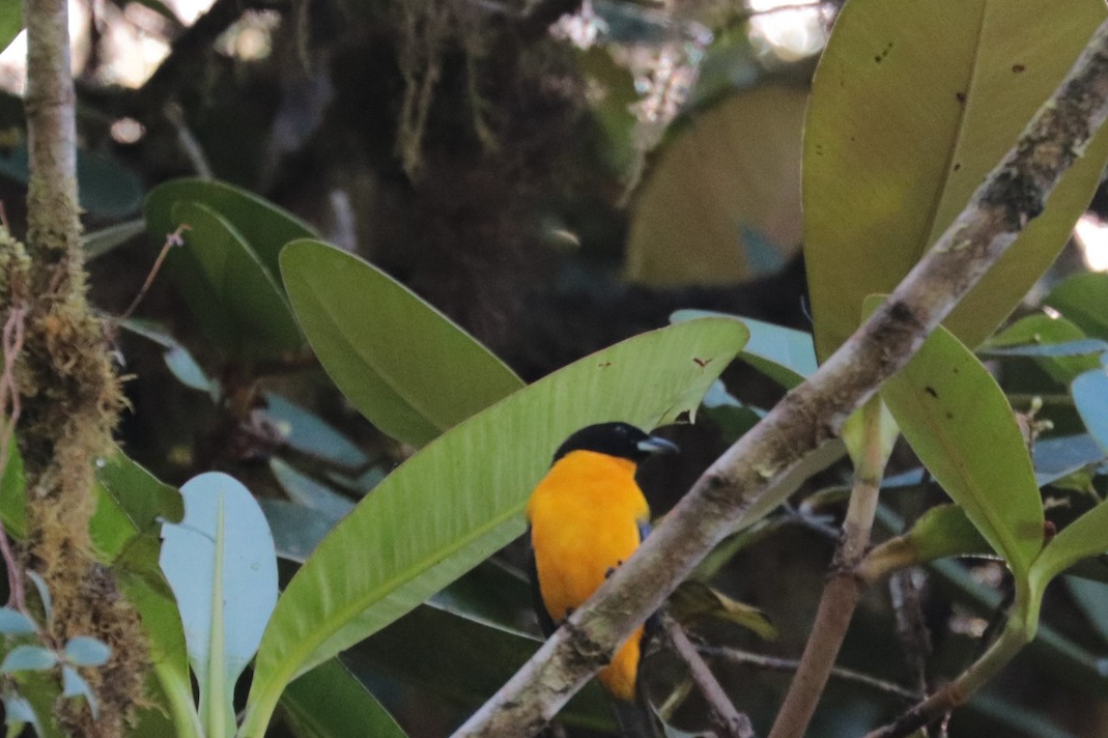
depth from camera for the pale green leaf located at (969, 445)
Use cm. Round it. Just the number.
82
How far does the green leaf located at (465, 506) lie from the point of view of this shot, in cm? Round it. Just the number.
82
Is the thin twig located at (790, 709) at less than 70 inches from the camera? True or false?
true
